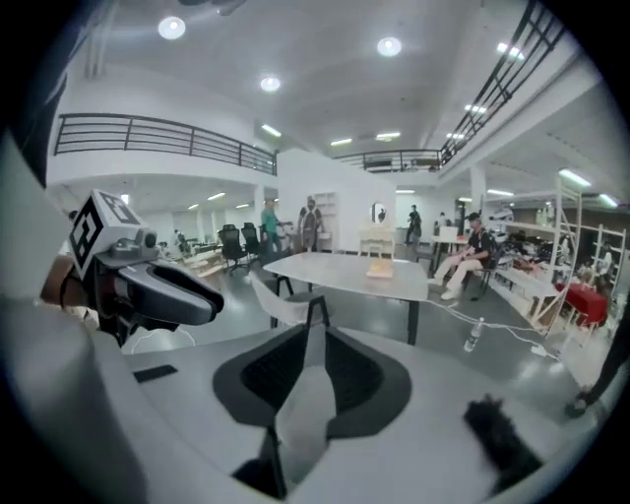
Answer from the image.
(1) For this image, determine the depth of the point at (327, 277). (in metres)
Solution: 0.934 m
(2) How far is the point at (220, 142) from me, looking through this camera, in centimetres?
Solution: 290.5 cm
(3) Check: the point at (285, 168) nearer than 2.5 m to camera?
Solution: no
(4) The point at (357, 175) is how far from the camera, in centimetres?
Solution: 372.0 cm
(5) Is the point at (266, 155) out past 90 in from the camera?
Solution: yes
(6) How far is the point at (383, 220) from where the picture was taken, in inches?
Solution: 146.3 in
